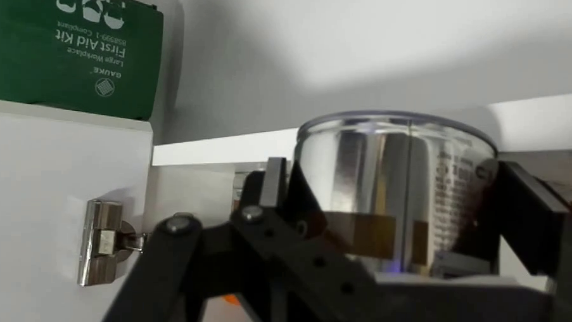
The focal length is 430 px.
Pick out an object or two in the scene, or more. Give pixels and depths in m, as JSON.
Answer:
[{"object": "polished metal hinge", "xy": [101, 243], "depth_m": 0.354}, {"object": "bottle", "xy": [377, 176], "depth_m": 0.135}, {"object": "flat door", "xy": [4, 193], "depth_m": 0.325}]

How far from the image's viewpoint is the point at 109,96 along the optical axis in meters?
0.876

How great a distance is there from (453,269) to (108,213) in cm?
29.7

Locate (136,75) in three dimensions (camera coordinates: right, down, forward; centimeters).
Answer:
(-31.6, -18.2, 90.8)

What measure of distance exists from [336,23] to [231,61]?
28.1 cm

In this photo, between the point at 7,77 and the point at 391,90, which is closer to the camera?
the point at 391,90

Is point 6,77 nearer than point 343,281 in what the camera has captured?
No

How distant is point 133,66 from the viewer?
0.905 metres

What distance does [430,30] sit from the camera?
19.24 inches

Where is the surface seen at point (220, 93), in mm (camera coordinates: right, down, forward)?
(-130, -135, 854)

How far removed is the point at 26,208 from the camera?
1.096 ft

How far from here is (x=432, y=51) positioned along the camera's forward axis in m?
0.485

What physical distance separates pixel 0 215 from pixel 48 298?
73mm

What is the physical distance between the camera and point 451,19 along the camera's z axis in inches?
18.47

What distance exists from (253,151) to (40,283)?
20.7 centimetres

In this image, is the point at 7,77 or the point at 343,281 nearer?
the point at 343,281

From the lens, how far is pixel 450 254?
132 mm

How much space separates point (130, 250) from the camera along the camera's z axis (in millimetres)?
377
